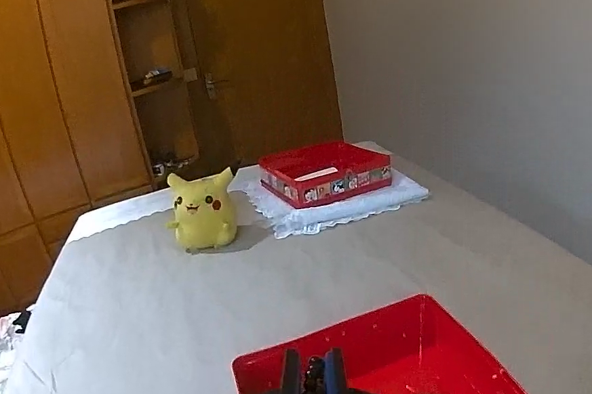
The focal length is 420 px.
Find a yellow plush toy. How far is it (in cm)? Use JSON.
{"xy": [204, 212], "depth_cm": 76.1}
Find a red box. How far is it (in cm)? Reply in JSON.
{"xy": [332, 179], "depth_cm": 87.0}
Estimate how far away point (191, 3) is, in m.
2.24
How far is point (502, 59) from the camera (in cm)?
123.7
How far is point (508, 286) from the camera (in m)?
0.58
